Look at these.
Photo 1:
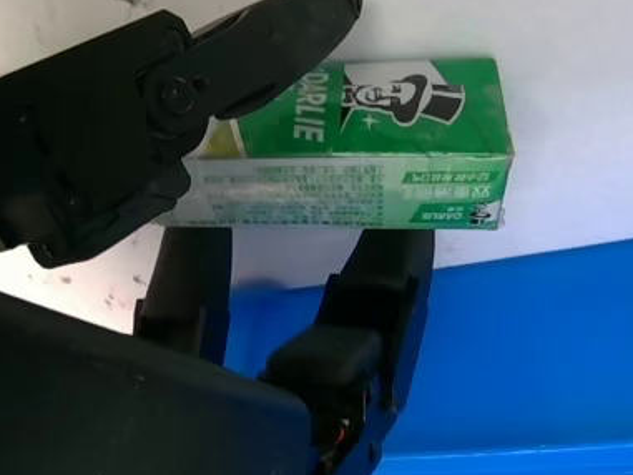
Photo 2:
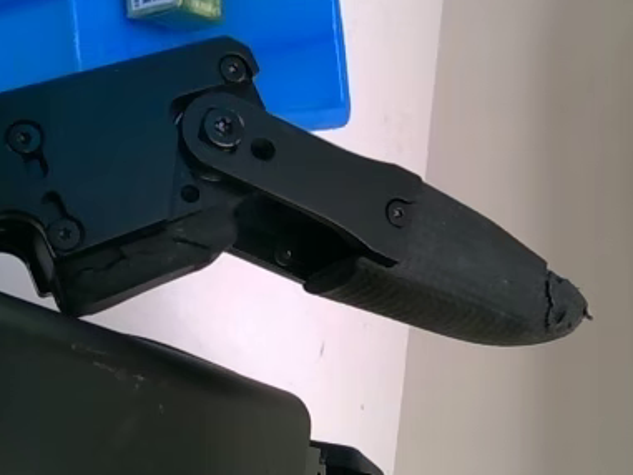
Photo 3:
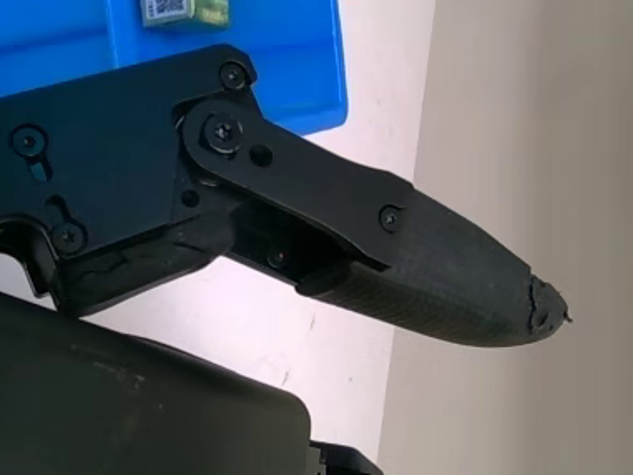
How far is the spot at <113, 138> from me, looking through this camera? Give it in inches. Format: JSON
{"estimate_in": 2.9}

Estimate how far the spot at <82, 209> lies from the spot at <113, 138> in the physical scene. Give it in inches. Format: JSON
{"estimate_in": 0.4}

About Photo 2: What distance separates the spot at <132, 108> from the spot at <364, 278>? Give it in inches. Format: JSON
{"estimate_in": 1.4}

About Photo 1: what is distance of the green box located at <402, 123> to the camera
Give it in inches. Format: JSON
{"estimate_in": 5.4}

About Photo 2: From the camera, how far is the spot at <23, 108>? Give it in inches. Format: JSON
{"estimate_in": 2.7}

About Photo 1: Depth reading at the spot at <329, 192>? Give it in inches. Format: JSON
{"estimate_in": 5.4}

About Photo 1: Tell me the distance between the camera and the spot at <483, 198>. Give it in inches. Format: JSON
{"estimate_in": 5.4}

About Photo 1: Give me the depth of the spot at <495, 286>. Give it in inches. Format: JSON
{"estimate_in": 8.4}

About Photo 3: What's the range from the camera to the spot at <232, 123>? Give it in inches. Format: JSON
{"estimate_in": 3.1}

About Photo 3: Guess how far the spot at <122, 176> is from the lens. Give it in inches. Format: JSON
{"estimate_in": 2.9}

